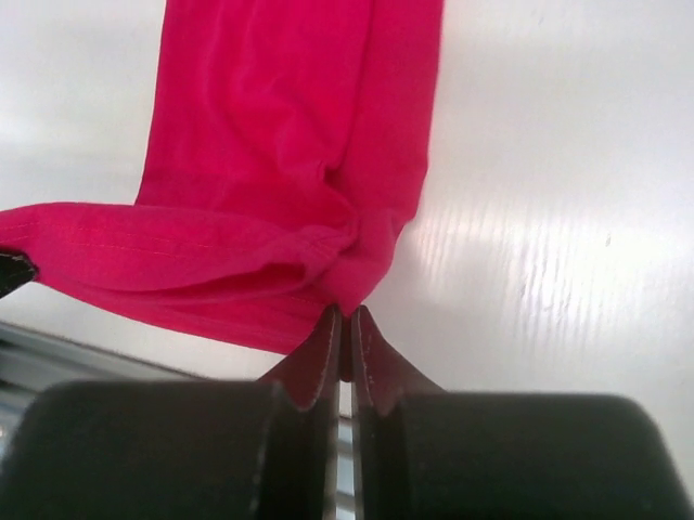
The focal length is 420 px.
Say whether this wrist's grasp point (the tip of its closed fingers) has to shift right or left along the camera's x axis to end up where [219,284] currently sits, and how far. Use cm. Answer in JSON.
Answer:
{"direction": "left", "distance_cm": 5.1}

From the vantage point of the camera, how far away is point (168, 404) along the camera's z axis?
0.034m

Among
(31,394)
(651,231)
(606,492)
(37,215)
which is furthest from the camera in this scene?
(31,394)

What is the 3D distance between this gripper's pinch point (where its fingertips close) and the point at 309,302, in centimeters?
2.5

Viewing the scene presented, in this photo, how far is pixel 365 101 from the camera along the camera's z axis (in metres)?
0.248

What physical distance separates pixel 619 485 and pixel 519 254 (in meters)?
0.213

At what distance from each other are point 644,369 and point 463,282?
0.334ft

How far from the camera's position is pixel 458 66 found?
0.239 metres

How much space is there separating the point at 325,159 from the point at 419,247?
0.074 metres

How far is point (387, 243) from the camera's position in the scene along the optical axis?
23.8 centimetres

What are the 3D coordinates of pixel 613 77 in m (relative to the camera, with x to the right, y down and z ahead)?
(0.135, -0.096, 0.218)

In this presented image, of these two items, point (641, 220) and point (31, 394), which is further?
point (31, 394)

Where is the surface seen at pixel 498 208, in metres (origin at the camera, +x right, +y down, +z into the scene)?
(0.081, -0.030, 0.233)

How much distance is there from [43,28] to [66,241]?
24.5cm

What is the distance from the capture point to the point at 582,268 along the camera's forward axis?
0.226 metres

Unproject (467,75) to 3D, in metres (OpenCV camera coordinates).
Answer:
(0.066, -0.105, 0.237)

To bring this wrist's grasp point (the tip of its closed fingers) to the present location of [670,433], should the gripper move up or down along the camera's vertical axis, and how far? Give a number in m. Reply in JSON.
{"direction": "down", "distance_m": 0.068}

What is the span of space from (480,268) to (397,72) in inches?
4.81

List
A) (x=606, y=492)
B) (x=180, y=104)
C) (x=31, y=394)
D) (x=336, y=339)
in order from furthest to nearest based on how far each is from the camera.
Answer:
(x=31, y=394) → (x=180, y=104) → (x=336, y=339) → (x=606, y=492)

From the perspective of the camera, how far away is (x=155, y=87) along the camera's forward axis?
284mm

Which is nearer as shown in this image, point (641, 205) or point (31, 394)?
point (641, 205)

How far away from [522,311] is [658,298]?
0.222 feet

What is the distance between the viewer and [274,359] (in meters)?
0.263

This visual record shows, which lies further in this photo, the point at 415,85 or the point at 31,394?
the point at 31,394

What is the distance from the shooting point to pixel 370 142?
247 mm

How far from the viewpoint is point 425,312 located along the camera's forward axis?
24.1cm

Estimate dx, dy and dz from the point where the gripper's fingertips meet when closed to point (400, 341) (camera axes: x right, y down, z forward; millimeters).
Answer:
(30, 27, 95)
